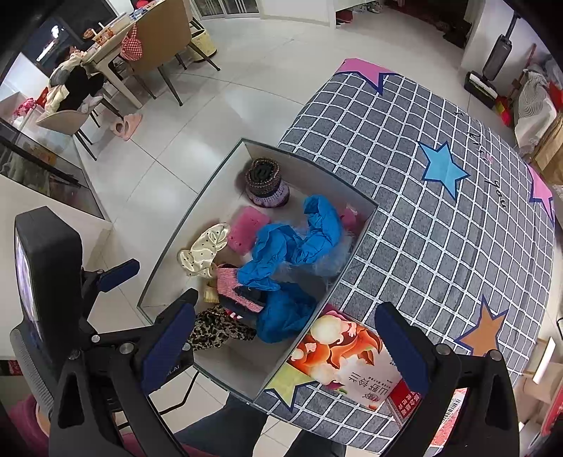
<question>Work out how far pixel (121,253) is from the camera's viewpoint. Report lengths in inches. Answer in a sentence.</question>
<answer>The distance from the camera to pixel (121,253) is 40.8in.</answer>
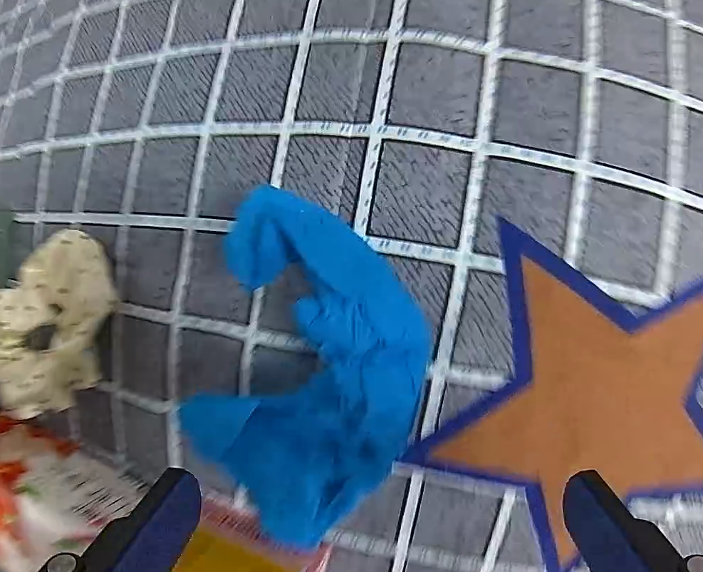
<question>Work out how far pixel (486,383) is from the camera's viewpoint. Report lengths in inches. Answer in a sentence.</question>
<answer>The distance from the camera to pixel (486,383) is 5.9in.</answer>
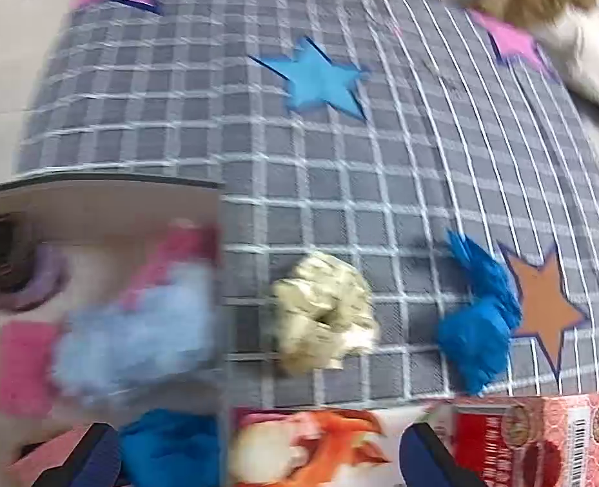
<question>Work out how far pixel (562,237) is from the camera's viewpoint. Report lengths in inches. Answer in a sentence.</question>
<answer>The distance from the camera to pixel (562,237) is 16.0in.</answer>
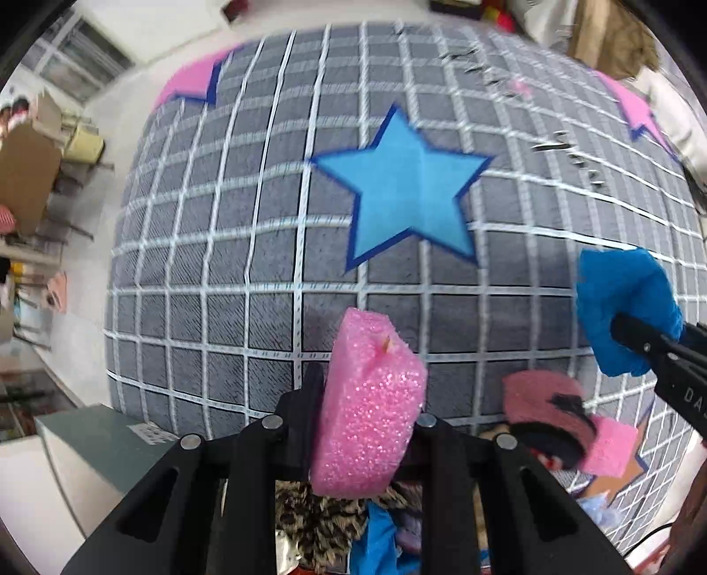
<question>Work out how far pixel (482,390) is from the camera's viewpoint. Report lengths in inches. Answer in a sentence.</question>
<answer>The distance from the camera to pixel (482,390) is 5.9in.</answer>
